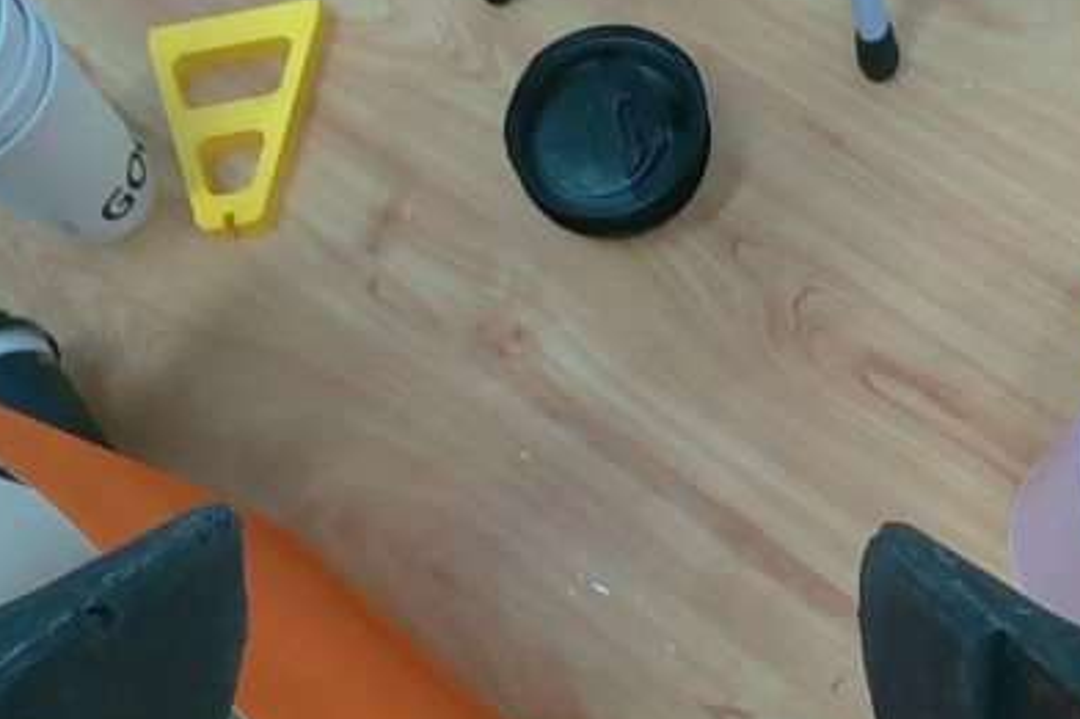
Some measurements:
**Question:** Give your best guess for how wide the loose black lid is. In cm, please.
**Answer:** Just about 9.1 centimetres.

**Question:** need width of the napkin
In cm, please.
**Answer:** I can't answer that: there isn't a napkin in the photo.

